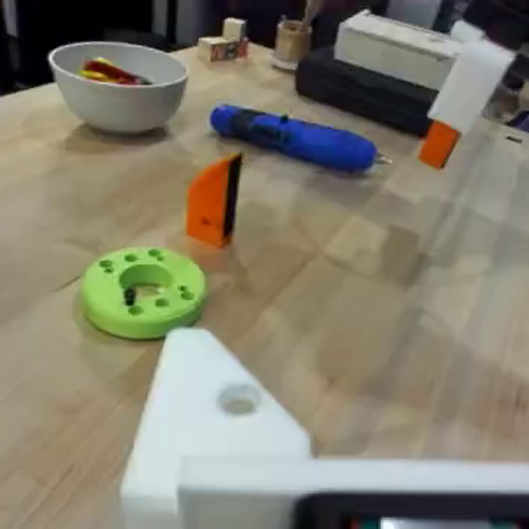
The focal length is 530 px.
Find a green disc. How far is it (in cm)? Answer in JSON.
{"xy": [149, 271], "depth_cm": 41.2}
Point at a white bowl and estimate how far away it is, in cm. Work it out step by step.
Position in the image: (119, 108)
Opposite edges: (60, 88), (184, 88)
Size in the image = 184 - 60 = 124 px
True size ≈ 12.8 cm
Distance = focal length × true size / size in the image = 530 × 12.8 / 124 = 54.7 cm
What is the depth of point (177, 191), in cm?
54.6
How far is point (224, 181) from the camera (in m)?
0.446
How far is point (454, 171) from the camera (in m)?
0.719
